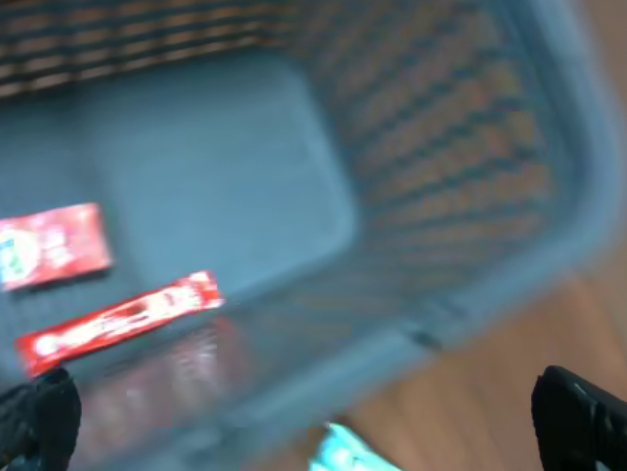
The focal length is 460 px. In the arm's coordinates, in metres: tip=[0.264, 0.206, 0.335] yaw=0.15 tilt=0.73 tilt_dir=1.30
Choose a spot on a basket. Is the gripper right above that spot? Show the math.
Basket: pixel (340, 138)
Spot straight below the gripper: (180, 341)
Error right in the picture ≈ 0.144 m
Error up in the picture ≈ 0.199 m
Picture right, in the arm's axes = (cos(yaw), sin(yaw)) = (cos(0.15), sin(0.15)) = (0.989, 0.149)
Picture up, in the arm's axes = (-sin(yaw), cos(yaw)) = (-0.149, 0.989)
Move = error right * picture right + error up * picture up = 0.144 * (0.989, 0.149) + 0.199 * (-0.149, 0.989) = (0.113, 0.218) m
Target = tip + move = (0.264, 0.206) + (0.113, 0.218) = (0.377, 0.424) m
Distance to move = sqrt(0.113^2 + 0.218^2) = 0.246 m
Lined up (within 0.02 m)? 0.246 >= 0.02, so no
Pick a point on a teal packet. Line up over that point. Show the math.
Teal packet: pixel (345, 463)
Spot straight below the gripper: (180, 341)
Error right in the picture ≈ 0.156 m
Error up in the picture ≈ -0.111 m
Picture right, in the arm's axes = (cos(yaw), sin(yaw)) = (cos(0.15), sin(0.15)) = (0.989, 0.149)
Picture up, in the arm's axes = (-sin(yaw), cos(yaw)) = (-0.149, 0.989)
Move = error right * picture right + error up * picture up = 0.156 * (0.989, 0.149) + (-0.111) * (-0.149, 0.989) = (0.171, -0.087) m
Target = tip + move = (0.264, 0.206) + (0.171, -0.087) = (0.435, 0.119) m
Distance to move = sqrt(0.171^2 + (-0.087)^2) = 0.192 m
Lined up to begin with (within 0.02 m)? 0.192 >= 0.02, so no
